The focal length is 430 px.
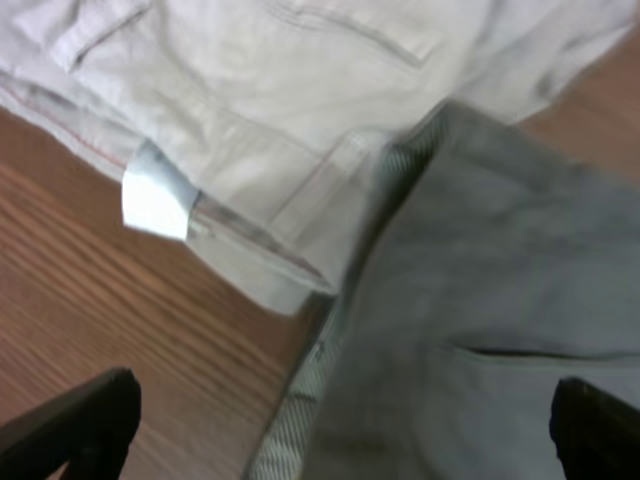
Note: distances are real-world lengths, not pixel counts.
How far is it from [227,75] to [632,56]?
0.22 metres

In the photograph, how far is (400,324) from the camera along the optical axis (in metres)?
0.22

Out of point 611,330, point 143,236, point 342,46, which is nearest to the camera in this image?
point 342,46

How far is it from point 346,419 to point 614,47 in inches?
9.89

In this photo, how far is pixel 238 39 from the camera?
0.22 meters

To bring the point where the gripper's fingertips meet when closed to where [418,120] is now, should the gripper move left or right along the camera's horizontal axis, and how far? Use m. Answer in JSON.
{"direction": "right", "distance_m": 0.036}

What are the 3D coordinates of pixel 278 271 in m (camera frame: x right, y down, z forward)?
(-0.019, 0.015, 0.206)

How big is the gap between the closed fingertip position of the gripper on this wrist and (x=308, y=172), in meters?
0.10

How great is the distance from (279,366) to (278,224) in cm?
9.1

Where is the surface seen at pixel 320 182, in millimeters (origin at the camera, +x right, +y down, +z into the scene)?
(1, -23, 175)

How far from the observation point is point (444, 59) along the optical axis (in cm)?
17.9

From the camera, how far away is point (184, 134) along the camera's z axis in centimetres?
20.0

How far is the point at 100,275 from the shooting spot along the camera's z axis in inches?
9.66

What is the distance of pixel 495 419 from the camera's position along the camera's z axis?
213mm

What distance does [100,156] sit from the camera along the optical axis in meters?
0.21

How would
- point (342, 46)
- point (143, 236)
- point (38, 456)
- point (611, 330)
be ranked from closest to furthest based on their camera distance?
point (38, 456) → point (342, 46) → point (611, 330) → point (143, 236)

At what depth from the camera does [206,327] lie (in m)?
0.23

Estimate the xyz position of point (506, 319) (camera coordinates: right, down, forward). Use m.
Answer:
(0.097, 0.041, 0.218)

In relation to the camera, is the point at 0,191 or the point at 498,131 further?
the point at 0,191

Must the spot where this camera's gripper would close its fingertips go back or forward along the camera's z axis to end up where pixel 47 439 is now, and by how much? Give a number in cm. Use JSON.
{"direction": "back", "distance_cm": 2.5}

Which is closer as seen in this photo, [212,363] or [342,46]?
[342,46]

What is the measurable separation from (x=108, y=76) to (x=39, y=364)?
6.19 inches

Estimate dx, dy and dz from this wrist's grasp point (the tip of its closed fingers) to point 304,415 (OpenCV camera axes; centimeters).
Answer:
(-1.3, 5.6, 12.8)

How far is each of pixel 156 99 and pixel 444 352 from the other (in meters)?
0.19

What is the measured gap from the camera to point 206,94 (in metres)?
0.21

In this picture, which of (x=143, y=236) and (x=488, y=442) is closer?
(x=488, y=442)

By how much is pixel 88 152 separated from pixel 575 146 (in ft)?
0.82
